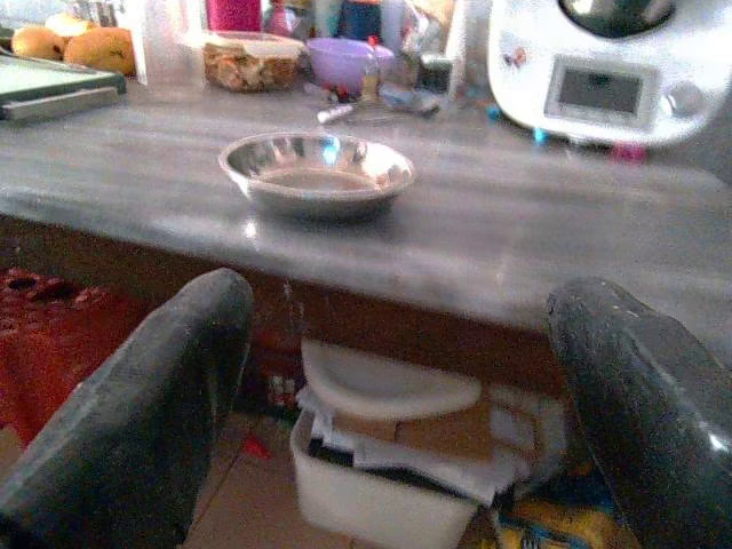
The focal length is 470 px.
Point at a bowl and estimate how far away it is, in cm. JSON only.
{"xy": [317, 172], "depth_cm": 38.1}
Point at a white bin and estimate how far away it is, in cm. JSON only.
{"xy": [388, 459], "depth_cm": 68.5}
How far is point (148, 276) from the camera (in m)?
0.31
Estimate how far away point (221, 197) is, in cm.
33.0
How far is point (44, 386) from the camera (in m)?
0.55
